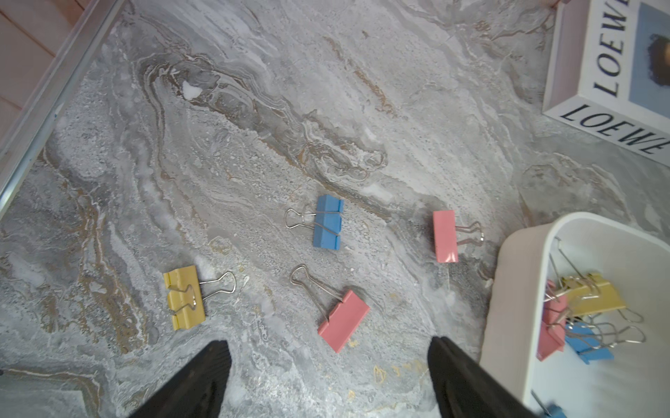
Prompt: Seen from behind a backlit sign showing this photo, does the pink binder clip at (340, 324) appear to the right or left of the blue clip at (589, 353)?
A: left B: right
Response: B

Prompt: Suppose two copies of the yellow clip at (185, 296) slid sideways at the same speed in opposite directions. Which way, left or right, is the one that exits the photo first going?
A: left B: right
Response: A

Prompt: To get the blue clip at (589, 353) sliding toward the pink binder clip at (340, 324), which side of it do I hit, right or left, camera view?
A: right B: left
Response: A

